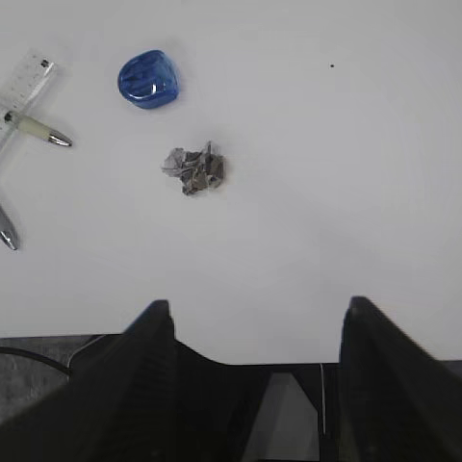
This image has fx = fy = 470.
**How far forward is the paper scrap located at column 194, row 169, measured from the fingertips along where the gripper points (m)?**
0.212 metres.

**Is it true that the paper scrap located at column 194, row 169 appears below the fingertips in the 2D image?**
No.

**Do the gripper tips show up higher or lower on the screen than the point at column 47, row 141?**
Lower.

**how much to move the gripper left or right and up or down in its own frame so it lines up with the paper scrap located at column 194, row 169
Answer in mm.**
39 millimetres left and 35 millimetres down.

